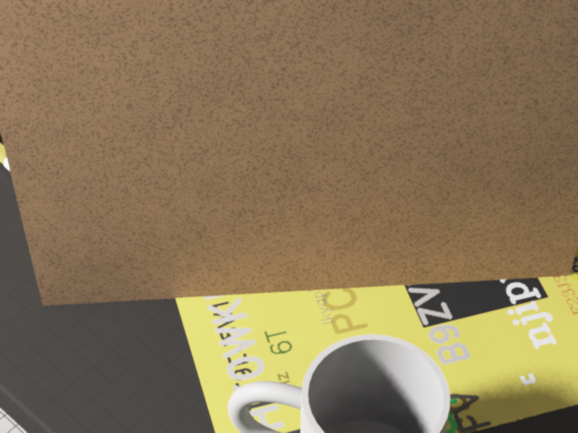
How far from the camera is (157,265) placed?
26.67 inches

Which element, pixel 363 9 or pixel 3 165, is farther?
pixel 3 165

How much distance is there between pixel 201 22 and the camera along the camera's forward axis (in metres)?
0.551

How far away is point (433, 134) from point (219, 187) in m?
0.112

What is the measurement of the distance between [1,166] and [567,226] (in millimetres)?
344

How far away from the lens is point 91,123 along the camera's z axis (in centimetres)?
59.3

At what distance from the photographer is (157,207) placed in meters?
0.642

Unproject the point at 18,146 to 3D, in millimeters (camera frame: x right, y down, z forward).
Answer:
(-131, -34, 601)

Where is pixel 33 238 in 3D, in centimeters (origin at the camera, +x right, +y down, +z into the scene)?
(-13.4, 1.2, 65.3)

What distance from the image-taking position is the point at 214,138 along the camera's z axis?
23.89 inches

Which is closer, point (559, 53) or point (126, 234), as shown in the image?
point (559, 53)

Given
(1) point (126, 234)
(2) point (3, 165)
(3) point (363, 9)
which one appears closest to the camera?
(3) point (363, 9)

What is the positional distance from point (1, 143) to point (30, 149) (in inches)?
6.93

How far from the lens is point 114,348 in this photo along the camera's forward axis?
67.9 cm

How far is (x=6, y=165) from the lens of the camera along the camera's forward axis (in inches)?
29.90

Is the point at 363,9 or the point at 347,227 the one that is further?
the point at 347,227

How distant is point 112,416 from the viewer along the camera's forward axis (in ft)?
2.134

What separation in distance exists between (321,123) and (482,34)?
0.295 ft

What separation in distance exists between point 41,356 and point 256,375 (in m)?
0.118

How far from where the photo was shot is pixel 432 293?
0.704 metres

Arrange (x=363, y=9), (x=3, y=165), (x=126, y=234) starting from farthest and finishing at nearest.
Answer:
(x=3, y=165) → (x=126, y=234) → (x=363, y=9)

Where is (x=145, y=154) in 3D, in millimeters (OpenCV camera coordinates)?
(-71, -31, 612)

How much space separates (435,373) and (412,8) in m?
0.168
